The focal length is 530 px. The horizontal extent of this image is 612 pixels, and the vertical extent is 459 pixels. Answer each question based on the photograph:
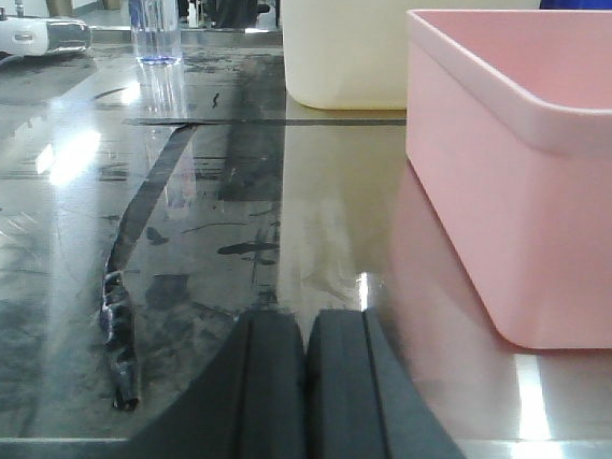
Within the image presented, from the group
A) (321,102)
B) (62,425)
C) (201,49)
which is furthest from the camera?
(201,49)

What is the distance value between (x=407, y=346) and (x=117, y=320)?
0.125 metres

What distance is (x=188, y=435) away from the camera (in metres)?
0.073

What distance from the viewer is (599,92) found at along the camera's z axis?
15.26 inches

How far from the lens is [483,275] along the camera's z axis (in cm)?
24.7

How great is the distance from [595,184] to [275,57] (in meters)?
0.589

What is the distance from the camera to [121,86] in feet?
1.870

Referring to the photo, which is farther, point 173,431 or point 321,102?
point 321,102

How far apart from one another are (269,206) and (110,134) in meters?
0.191

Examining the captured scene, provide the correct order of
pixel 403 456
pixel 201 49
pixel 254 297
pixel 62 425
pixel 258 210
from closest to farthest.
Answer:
pixel 403 456, pixel 62 425, pixel 254 297, pixel 258 210, pixel 201 49

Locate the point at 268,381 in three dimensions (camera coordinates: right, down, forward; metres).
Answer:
(-0.006, 0.025, 0.087)

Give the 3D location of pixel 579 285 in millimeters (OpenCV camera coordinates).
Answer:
(104, 21, 205)

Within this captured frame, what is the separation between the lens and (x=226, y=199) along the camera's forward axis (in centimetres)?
33.7

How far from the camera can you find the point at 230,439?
7.3 cm

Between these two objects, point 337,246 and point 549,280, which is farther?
point 337,246

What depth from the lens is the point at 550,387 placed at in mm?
206

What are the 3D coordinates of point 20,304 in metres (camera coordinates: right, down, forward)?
(-0.129, 0.034, 0.244)

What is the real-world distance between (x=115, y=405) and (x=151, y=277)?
0.262 feet

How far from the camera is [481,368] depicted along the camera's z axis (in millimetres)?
214

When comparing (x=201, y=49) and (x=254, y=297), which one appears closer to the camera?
(x=254, y=297)

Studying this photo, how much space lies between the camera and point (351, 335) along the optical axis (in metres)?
0.098

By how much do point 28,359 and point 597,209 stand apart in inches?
8.70

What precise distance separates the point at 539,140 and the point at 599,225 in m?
0.040
